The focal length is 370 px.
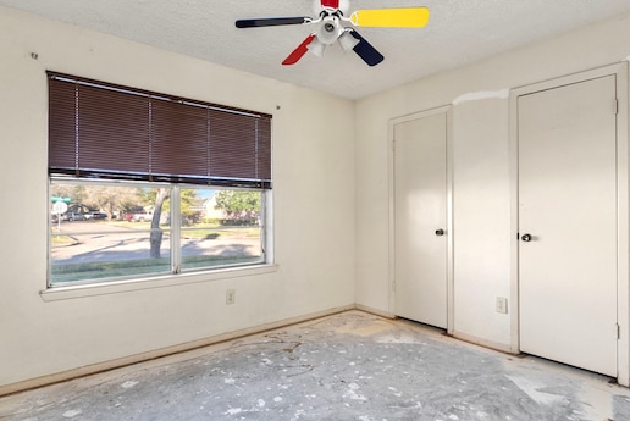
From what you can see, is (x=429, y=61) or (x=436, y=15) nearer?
(x=436, y=15)

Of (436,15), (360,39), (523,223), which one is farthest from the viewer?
(523,223)

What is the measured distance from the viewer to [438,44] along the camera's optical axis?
2834 mm

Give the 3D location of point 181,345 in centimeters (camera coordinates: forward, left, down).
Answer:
(302, 109, 111)

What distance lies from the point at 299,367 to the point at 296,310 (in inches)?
43.3

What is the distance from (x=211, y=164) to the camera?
128 inches

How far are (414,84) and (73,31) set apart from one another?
2.86 metres

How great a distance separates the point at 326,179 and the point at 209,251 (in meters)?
1.48

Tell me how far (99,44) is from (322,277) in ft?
9.36

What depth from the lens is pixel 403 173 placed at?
3.78 meters

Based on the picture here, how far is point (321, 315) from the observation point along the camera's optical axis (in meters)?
3.96

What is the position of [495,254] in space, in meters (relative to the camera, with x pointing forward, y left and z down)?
(3.05, -1.51, 0.37)

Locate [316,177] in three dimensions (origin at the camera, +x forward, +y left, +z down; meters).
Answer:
(3.97, -0.03, -0.35)

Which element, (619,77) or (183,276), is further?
(183,276)

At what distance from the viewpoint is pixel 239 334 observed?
335cm

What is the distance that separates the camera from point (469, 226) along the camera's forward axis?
3.22 m

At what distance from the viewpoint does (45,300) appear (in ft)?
8.13

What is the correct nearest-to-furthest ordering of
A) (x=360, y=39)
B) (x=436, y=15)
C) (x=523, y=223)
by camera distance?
1. (x=360, y=39)
2. (x=436, y=15)
3. (x=523, y=223)

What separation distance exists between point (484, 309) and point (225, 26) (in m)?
3.02

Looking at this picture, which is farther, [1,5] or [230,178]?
[230,178]

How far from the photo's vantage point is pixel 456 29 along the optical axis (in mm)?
2610

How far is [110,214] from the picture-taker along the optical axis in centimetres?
281

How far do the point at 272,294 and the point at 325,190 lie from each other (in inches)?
49.0
